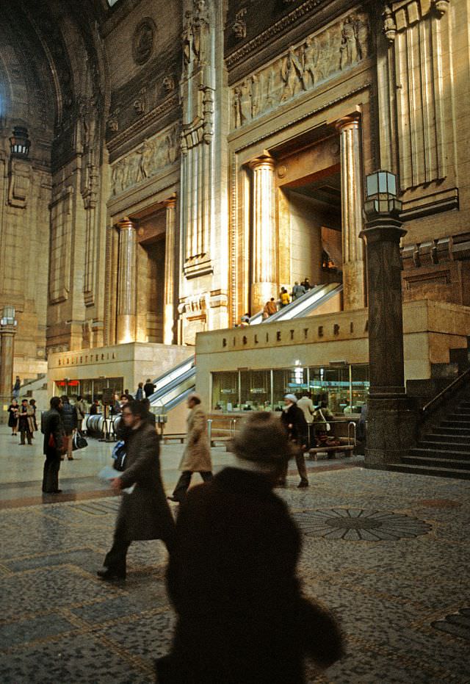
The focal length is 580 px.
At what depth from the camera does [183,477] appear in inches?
272

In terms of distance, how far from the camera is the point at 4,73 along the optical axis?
124 ft

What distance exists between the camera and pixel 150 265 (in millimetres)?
33719

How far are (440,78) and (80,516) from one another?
1587 cm

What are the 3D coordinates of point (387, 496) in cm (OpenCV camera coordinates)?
(189, 191, 723)

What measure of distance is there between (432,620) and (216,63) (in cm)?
2650

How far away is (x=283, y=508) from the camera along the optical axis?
1.66 metres

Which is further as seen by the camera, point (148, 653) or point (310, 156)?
point (310, 156)

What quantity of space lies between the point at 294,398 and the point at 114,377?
15.6 metres

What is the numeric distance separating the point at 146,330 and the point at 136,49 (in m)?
15.3

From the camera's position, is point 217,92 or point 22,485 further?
point 217,92

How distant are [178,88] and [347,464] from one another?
23.2 metres

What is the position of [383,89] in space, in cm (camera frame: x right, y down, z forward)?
(473, -804, 1859)

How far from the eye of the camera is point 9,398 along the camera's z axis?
2620cm

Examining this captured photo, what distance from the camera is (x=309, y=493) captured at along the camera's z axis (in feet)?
24.7

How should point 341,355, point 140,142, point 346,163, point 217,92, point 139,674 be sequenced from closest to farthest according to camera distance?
1. point 139,674
2. point 341,355
3. point 346,163
4. point 217,92
5. point 140,142

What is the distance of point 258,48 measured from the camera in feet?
78.9

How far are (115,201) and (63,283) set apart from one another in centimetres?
645

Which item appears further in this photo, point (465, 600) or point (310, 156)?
point (310, 156)

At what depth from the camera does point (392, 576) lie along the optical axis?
407cm

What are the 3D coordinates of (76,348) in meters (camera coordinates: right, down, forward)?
(-9.26, 0.39, 34.03)

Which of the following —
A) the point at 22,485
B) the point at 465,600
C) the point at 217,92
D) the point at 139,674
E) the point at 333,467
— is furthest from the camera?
the point at 217,92

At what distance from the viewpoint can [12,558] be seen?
4.57m
